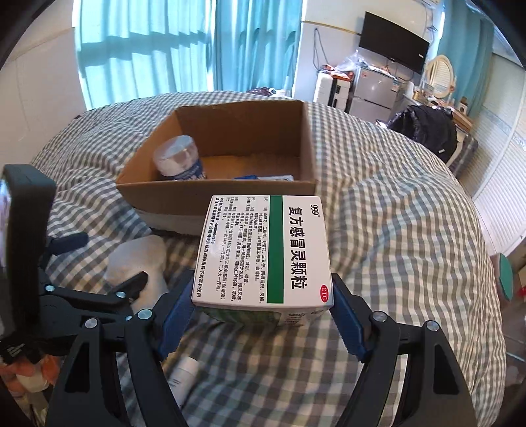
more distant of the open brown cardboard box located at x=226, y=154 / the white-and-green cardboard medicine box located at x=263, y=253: open brown cardboard box
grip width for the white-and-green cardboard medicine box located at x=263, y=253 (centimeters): 7.6
